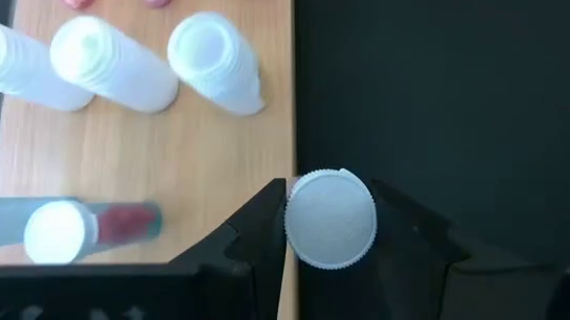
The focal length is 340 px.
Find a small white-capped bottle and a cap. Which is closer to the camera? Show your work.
Small white-capped bottle: at (101, 60), depth ≈ 14.5 cm
Cap: at (329, 213), depth ≈ 8.9 cm
Compare the depths: 8.9 < 14.5
Answer: cap
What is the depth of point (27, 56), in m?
0.16
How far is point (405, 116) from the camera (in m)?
0.22
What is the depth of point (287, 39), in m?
0.19
